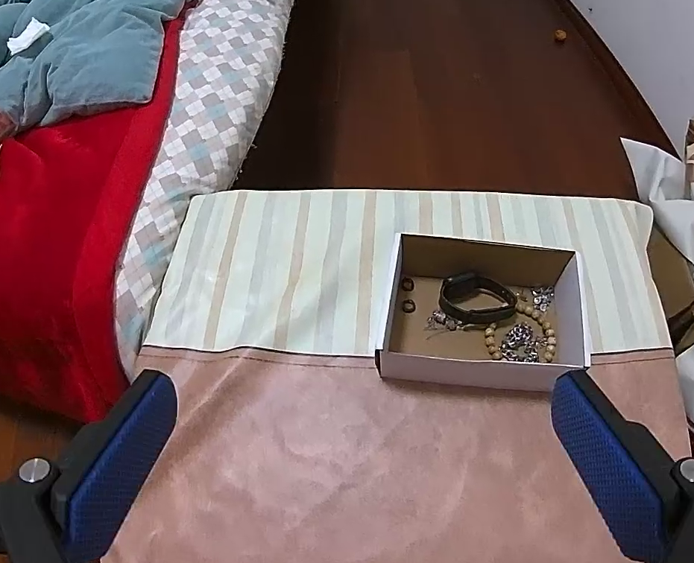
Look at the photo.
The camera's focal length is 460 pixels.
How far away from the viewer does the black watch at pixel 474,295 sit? 46.1 centimetres.
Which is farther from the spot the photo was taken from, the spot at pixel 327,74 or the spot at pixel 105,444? The spot at pixel 327,74.
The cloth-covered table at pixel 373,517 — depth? 36.1 centimetres.
